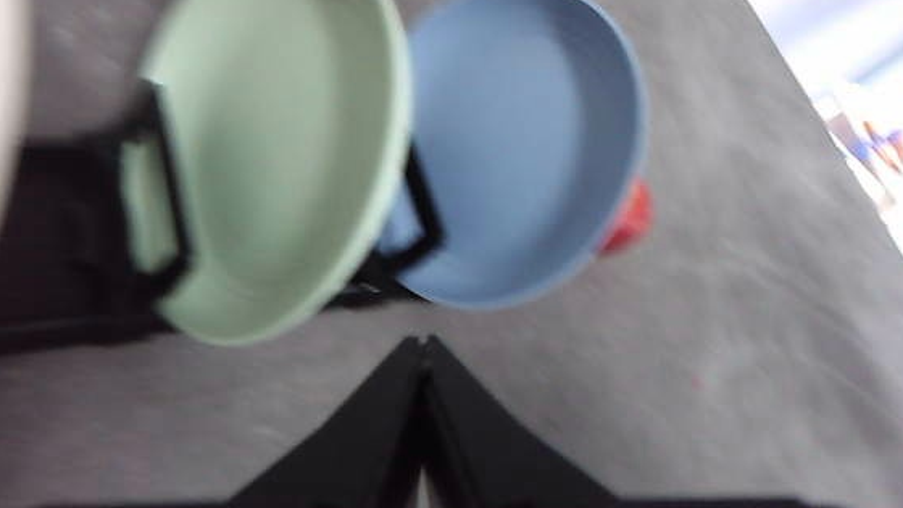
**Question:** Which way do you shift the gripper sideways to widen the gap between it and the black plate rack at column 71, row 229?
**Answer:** right

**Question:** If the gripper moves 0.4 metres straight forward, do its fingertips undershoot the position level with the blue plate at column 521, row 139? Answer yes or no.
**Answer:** No

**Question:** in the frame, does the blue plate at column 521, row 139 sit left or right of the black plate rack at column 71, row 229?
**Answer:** right

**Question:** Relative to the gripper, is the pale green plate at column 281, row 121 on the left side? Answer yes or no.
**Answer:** Yes

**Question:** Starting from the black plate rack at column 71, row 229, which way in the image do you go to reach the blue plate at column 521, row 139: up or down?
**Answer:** up

